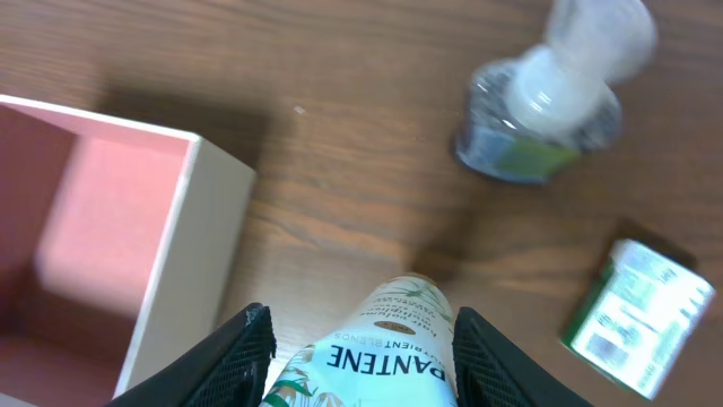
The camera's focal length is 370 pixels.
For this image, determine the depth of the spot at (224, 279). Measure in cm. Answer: 30.4 cm
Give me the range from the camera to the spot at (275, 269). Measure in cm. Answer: 30.4 cm
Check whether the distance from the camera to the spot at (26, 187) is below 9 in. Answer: no
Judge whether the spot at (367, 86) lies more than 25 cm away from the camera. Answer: yes
